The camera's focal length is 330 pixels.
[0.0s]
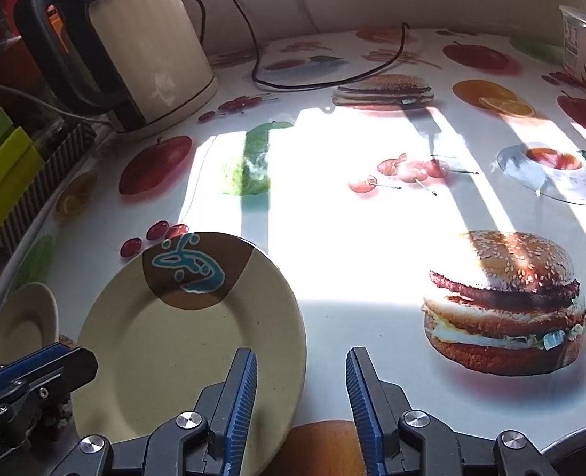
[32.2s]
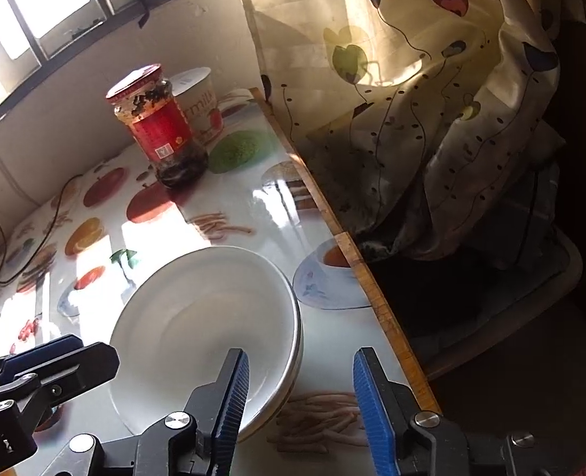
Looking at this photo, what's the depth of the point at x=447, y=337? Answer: 470 mm.
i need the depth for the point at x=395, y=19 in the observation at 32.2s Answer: 328 mm.
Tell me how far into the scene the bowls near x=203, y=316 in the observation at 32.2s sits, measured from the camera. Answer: 181 mm.
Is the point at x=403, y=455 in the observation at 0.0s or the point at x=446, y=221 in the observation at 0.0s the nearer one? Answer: The point at x=403, y=455 in the observation at 0.0s.
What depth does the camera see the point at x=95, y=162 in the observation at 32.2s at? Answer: 527 mm.
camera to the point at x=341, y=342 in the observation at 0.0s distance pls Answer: 149 mm.
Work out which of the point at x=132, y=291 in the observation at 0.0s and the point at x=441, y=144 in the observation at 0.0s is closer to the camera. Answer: The point at x=132, y=291 in the observation at 0.0s.
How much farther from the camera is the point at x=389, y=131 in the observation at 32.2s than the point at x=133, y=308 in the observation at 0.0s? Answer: 203 mm.
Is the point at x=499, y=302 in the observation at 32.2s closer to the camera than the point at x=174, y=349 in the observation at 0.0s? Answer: Nope.
